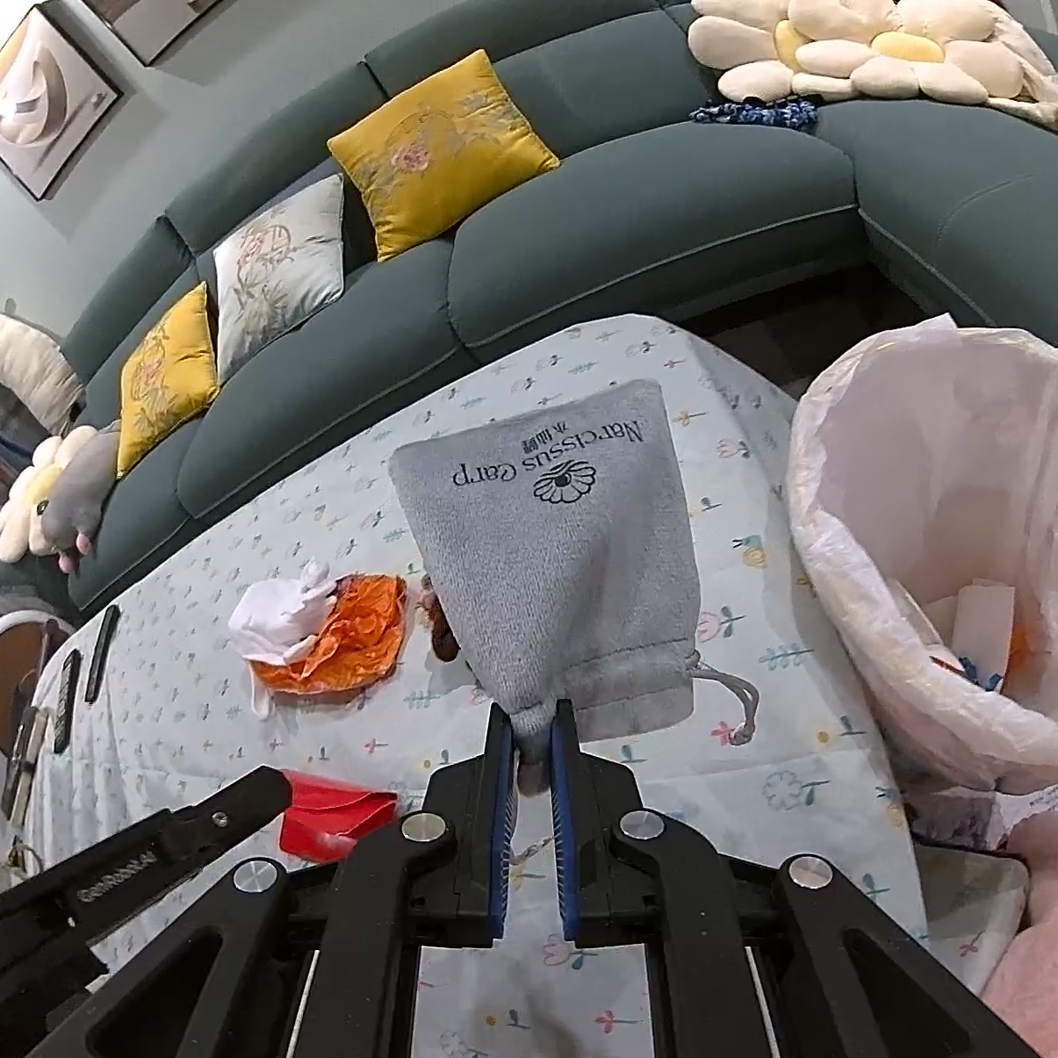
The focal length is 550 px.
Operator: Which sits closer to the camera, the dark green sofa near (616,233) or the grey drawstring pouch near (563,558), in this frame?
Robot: The grey drawstring pouch.
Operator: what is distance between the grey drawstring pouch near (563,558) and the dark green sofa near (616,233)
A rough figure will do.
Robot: 30 in.
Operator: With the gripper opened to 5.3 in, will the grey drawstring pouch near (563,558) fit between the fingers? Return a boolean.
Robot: True
